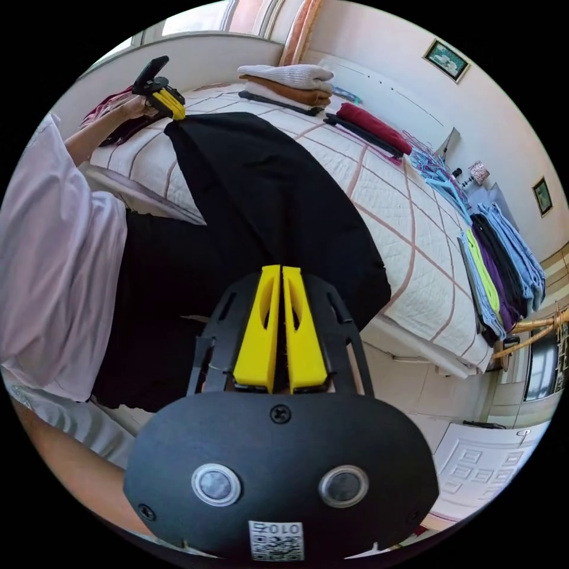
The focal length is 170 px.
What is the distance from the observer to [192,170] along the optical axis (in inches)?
9.84

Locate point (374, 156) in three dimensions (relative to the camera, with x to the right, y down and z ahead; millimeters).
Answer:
(318, -476, 417)

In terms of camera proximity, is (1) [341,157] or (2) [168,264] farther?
(1) [341,157]

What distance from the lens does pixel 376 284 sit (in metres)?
0.24

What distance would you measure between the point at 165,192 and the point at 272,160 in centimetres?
25.9

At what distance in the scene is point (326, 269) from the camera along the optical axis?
238 millimetres

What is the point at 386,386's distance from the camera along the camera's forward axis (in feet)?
2.65

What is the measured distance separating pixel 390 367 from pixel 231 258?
1.09 meters

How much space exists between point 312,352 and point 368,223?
1.015 ft

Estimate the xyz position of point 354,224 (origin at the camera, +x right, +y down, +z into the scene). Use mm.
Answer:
(119, -114, 255)

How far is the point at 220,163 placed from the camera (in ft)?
0.81

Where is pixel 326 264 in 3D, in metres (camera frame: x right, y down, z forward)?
(0.062, -0.040, 0.240)

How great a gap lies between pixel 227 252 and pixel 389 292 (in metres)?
0.28

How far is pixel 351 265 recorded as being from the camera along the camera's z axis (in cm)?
24.0

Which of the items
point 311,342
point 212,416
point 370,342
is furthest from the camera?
point 370,342

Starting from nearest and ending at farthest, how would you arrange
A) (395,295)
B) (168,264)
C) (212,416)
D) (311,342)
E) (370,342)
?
(212,416)
(311,342)
(168,264)
(395,295)
(370,342)

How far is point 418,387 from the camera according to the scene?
83.3 cm

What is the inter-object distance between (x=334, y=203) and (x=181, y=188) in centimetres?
32.0

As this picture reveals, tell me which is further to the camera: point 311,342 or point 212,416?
point 311,342

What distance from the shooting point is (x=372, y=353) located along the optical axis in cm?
85.2

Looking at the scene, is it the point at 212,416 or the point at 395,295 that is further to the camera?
the point at 395,295

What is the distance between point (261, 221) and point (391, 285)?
26.9 cm

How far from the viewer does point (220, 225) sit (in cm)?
24.6
